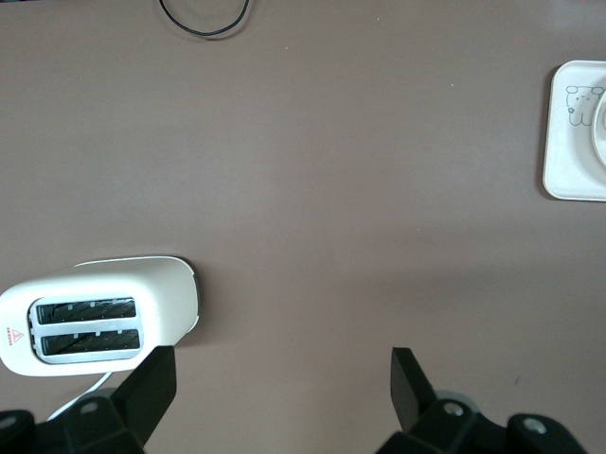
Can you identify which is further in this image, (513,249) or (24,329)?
(513,249)

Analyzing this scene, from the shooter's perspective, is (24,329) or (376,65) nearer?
(24,329)

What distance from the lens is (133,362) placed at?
0.47 metres

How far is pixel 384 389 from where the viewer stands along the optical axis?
2.061 feet

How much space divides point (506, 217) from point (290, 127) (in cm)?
38.9

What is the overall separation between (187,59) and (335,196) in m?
0.33

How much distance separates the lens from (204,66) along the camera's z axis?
59.6 cm

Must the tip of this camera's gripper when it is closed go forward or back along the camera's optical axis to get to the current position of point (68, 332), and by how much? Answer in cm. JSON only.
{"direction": "forward", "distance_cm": 32.1}

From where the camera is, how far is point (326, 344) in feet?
2.05

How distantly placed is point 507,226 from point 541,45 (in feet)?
0.98

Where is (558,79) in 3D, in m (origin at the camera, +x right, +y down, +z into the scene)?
(0.409, -0.246, 0.590)

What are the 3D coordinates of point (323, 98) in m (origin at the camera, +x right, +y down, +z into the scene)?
(0.028, -0.216, 0.599)

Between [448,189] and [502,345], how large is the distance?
0.931 feet

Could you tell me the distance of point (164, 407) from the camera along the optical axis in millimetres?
138

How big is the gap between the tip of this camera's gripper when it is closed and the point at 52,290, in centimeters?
43.2

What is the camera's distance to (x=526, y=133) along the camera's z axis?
60.1cm

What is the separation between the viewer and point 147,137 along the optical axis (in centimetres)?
60.3

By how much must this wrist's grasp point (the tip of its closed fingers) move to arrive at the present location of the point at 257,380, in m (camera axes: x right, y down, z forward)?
(-0.074, 0.195, 0.464)

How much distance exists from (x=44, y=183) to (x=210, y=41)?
365 millimetres

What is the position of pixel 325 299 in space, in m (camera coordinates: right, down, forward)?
(0.032, 0.115, 0.620)

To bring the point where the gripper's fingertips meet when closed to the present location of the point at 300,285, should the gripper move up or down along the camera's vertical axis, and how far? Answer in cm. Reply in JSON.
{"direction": "down", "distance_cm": 2.9}

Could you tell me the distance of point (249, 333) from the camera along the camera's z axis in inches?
24.55

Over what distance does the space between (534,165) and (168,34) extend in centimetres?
64.0

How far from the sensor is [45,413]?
2.072 feet

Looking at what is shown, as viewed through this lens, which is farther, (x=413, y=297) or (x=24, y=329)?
(x=413, y=297)
